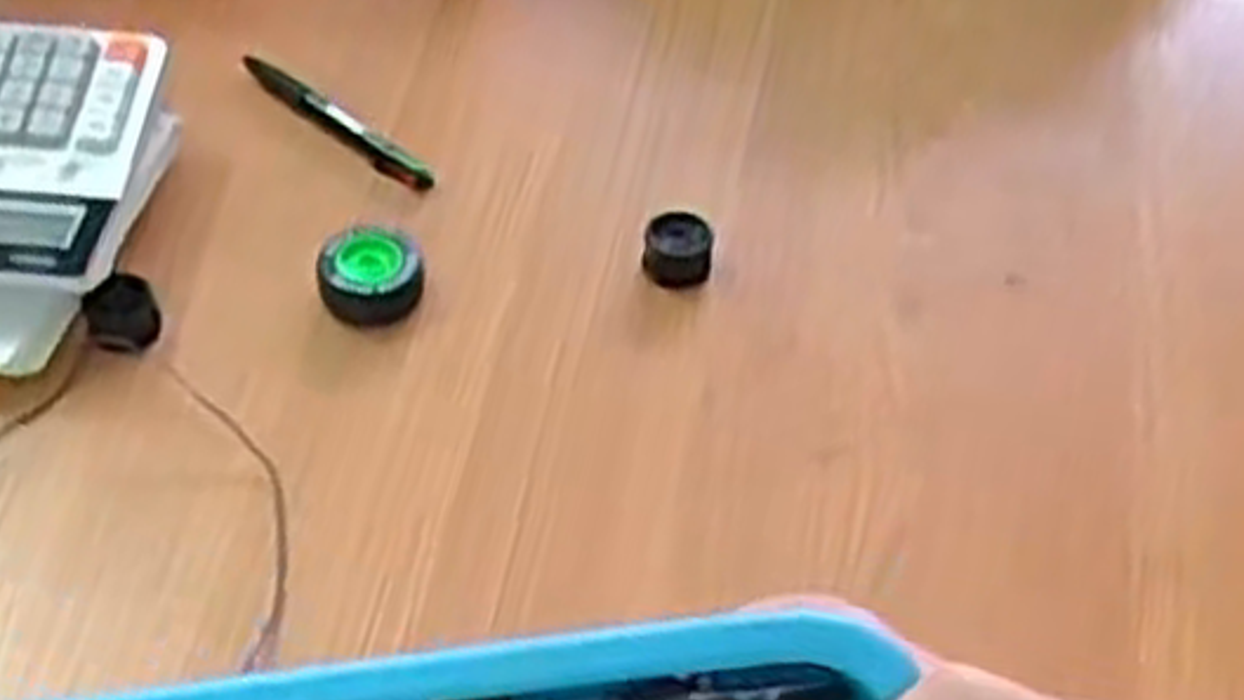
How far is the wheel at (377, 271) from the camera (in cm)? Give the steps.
Edge pixels: (315, 277), (425, 277)
Actual size ≈ 5.5 cm
Apparent size = 425 - 315 = 110 px
Focal length ≈ 1740 px
Distance from the camera = focal length · actual size / apparent size = 1740 · 5.5 / 110 = 87.0 cm
